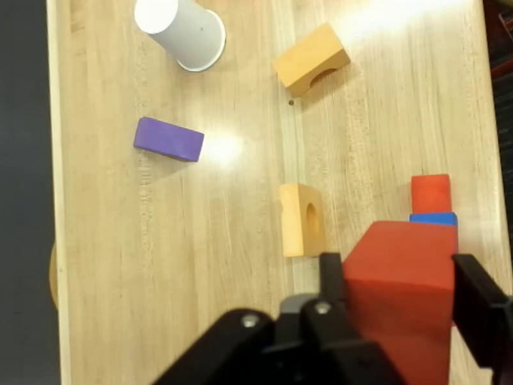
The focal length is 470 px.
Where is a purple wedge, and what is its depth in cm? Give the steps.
Position in the image: (169, 138)
Edge pixels: (136, 130), (201, 149)
Apparent size = sqrt((201 - 136)**2 + (149 - 130)**2) = 68 px
Real size ~ 8.1 cm
Distance from the camera = focal length * real size / apparent size = 470 * 8.1 / 68 = 56.0 cm
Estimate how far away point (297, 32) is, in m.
0.57
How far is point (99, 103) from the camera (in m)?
0.67
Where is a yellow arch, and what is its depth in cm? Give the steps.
Position in the image: (310, 58)
Edge pixels: (281, 82), (340, 40)
Apparent size = sqrt((340 - 281)**2 + (82 - 40)**2) = 72 px
Real size ~ 7.7 cm
Distance from the camera = focal length * real size / apparent size = 470 * 7.7 / 72 = 50.3 cm
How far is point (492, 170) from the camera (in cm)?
48.4
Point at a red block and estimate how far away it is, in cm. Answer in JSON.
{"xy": [400, 303], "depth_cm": 14.4}
